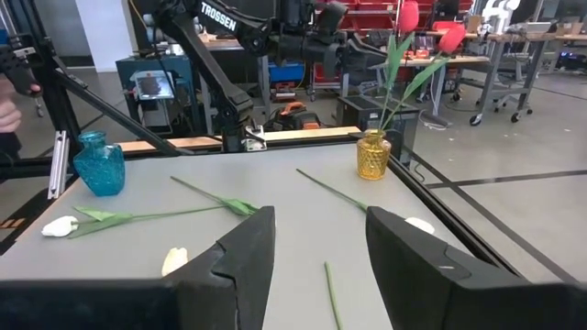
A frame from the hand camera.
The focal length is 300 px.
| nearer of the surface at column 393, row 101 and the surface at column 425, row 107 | the surface at column 393, row 101 |
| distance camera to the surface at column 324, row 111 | 11.8 feet |
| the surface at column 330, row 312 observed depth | 1.2 feet |
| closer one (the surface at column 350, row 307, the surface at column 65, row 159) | the surface at column 350, row 307 |
